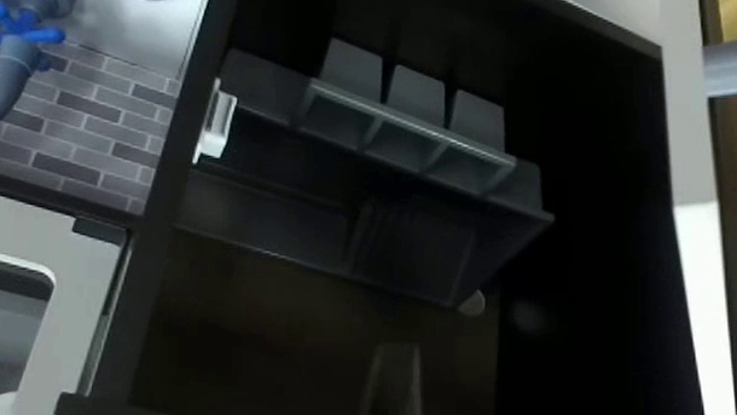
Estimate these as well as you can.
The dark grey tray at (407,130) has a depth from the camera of 54cm.
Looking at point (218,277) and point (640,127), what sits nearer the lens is point (640,127).
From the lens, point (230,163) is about 62cm away.
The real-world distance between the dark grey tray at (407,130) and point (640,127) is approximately 15cm.
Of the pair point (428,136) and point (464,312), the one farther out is point (464,312).
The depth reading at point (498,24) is 52cm.
